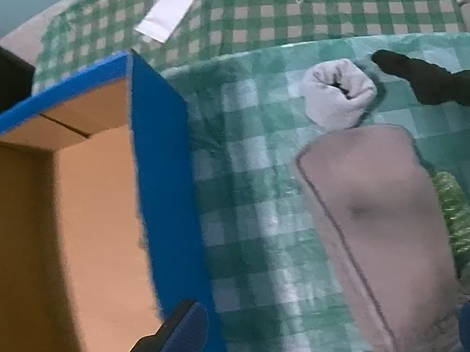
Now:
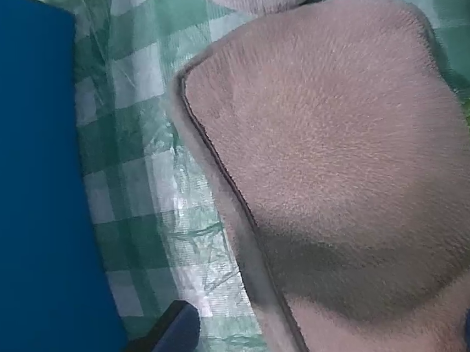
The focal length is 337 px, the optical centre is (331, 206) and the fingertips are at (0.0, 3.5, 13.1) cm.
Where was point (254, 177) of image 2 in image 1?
[341, 212]
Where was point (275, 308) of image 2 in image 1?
[353, 270]
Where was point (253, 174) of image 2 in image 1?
[341, 210]
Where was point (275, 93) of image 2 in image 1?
[350, 173]
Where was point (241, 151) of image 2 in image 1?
[334, 199]
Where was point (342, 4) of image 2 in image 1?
[375, 129]
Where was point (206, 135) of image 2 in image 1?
[316, 190]
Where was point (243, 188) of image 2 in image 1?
[336, 217]
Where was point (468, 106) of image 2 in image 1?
[432, 177]
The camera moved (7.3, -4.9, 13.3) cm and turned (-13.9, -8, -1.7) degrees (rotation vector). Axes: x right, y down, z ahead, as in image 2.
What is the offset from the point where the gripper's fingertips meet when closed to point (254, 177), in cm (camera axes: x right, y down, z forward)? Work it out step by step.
Match in image 1: (341, 212)
Lens distortion: small
Without the rotation = (341, 212) rotated by (13.9, 8, 1.7) degrees = (391, 129)
Shift in x = 391 - 254 = 137 px
Pixels from centre = 391 - 331 = 60 px
Depth = (focal length * move right - pixels from centre * move ahead) / shift = (337 * 7.3 - 60 * 13.3) / 137 = (2460.1 - 798) / 137 = 1662.1 / 137 = 12.1 cm
Right of the camera = (x - centre x) * depth / focal length = (254 - 331) * 12.1 / 337 = -2.8 cm
Down from the camera = (y - centre y) * depth / focal length = (177 - 206) * 12.1 / 337 = -1.0 cm
From the fingertips = (right, down, depth) - fingertips = (-2.8, -1.0, 12.1) - (0.0, 3.5, 13.1) = (-2.8, -4.5, -1.0) cm
Would closing now pinch that exact spot? no
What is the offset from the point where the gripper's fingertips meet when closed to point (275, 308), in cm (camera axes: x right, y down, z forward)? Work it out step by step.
Match in image 1: (353, 270)
Lens distortion: small
Without the rotation = (353, 270) rotated by (13.9, 8, 1.7) degrees = (400, 189)
Shift in x = 400 - 275 = 125 px
Pixels from centre = 400 - 331 = 69 px
Depth = (focal length * move right - pixels from centre * move ahead) / shift = (337 * 7.3 - 69 * 13.3) / 125 = (2460.1 - 917.7) / 125 = 1542.4 / 125 = 12.3 cm
Right of the camera: about -2.1 cm
Down from the camera: about 3.9 cm
From the fingertips = (right, down, depth) - fingertips = (-2.1, 3.9, 12.3) - (0.0, 3.5, 13.1) = (-2.1, 0.4, -0.8) cm
Would closing now pinch that exact spot? maybe
